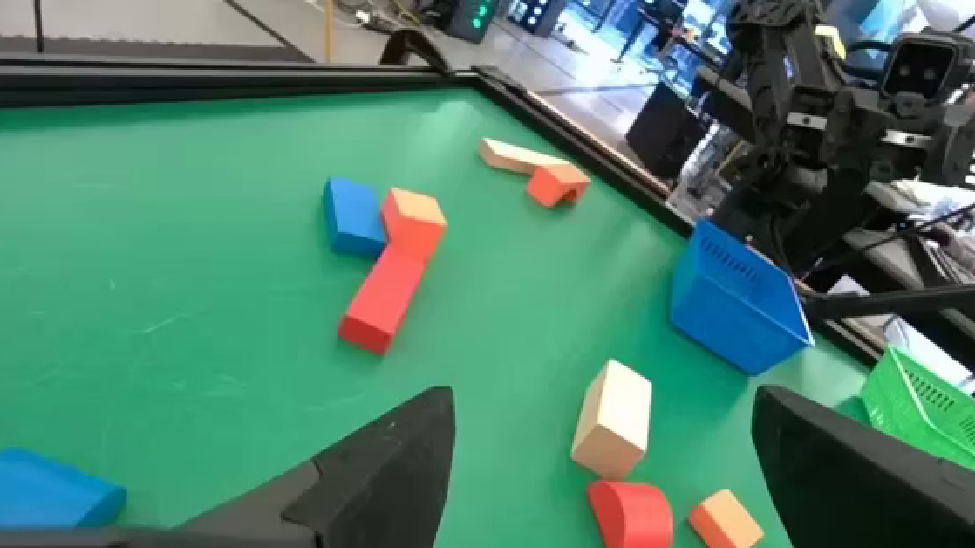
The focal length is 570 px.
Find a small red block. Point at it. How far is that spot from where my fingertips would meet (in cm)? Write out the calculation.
Where the fingertips would meet: pixel (604, 417), depth ~ 11.0 cm
Small red block: pixel (630, 505), depth ~ 26.2 cm
Forward = object depth - fingertip depth = 26.2 - 11.0 = 15.2 cm
Right of the fingertips ~ 2.6 cm
Down from the fingertips ~ 6.7 cm
Total distance = sqrt(forward**2 + right**2 + down**2) = sqrt(15.2**2 + 2.6**2 + 6.7**2) = 16.8 cm
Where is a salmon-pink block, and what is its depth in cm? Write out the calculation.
Position in the image: (414, 219)
Edges: (383, 214), (441, 233)
Size in the image = sqrt((441 - 383)**2 + (233 - 214)**2) = 61 px
Real size ~ 3.7 cm
Depth = focal length * real size / size in the image = 570 * 3.7 / 61 = 34.6 cm
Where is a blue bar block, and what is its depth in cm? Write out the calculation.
Position in the image: (360, 238)
Edges: (328, 221), (379, 213)
Size in the image = sqrt((379 - 328)**2 + (221 - 213)**2) = 52 px
Real size ~ 3.2 cm
Depth = focal length * real size / size in the image = 570 * 3.2 / 52 = 35.1 cm
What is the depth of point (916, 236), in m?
1.108
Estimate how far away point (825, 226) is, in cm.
97.3
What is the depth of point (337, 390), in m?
0.257
